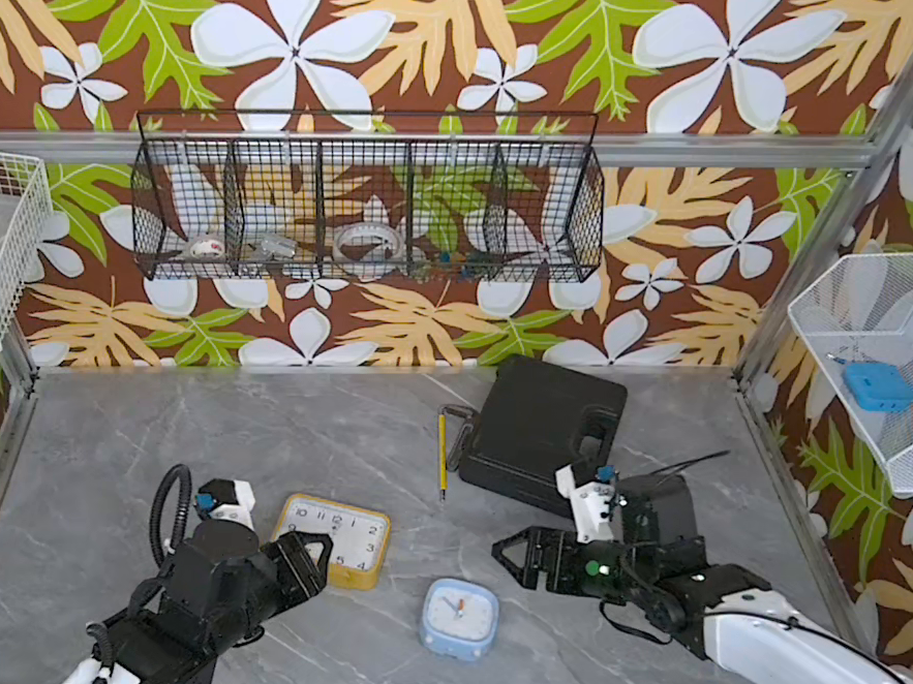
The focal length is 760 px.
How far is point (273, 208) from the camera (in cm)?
100.4
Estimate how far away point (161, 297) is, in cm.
116.1
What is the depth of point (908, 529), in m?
0.914
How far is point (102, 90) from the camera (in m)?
0.906
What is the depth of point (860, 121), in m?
0.942
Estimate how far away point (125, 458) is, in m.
1.125
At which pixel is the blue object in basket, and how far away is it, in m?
(884, 389), 0.845 m
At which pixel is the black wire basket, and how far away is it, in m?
(458, 197), 0.982 m
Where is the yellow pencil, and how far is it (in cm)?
(444, 430), 115.0 cm
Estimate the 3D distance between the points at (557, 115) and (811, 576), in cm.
68.8
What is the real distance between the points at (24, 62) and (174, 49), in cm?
17.8
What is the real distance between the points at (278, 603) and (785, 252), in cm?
89.8
